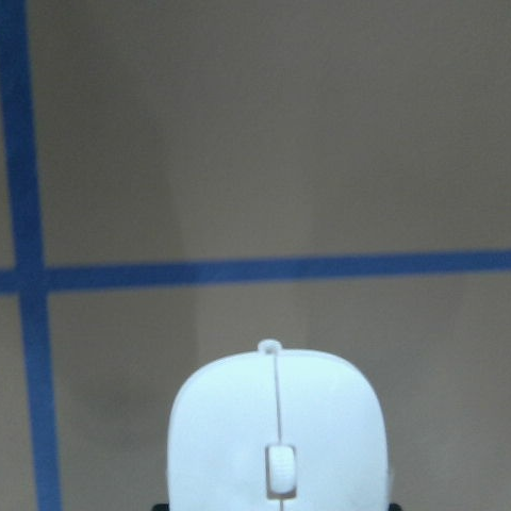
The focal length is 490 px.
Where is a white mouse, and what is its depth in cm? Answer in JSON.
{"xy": [276, 428], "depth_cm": 12.3}
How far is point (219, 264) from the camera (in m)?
0.198
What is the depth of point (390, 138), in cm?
19.7
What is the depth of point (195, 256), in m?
0.194
